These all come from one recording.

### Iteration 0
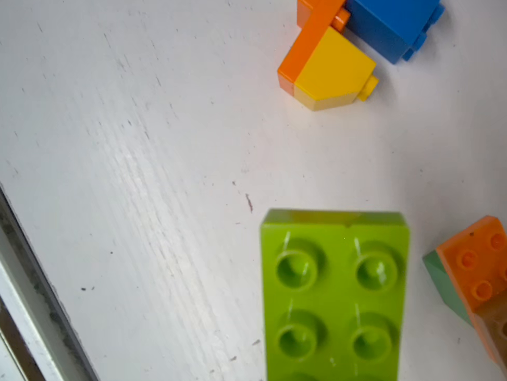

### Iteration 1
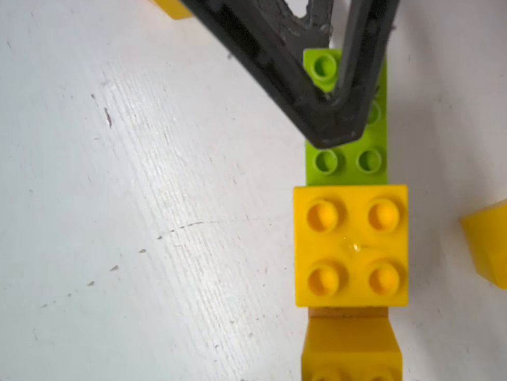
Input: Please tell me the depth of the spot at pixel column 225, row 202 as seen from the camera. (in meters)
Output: 0.201 m
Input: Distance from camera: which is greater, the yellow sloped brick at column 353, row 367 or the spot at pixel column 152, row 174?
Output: the spot at pixel column 152, row 174
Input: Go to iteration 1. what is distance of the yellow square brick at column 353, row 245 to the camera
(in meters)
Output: 0.092 m
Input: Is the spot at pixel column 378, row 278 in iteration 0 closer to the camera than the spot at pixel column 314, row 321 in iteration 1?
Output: yes
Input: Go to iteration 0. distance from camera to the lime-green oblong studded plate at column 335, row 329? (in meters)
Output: 0.081 m
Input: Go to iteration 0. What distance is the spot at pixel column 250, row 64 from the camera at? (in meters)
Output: 0.204 m
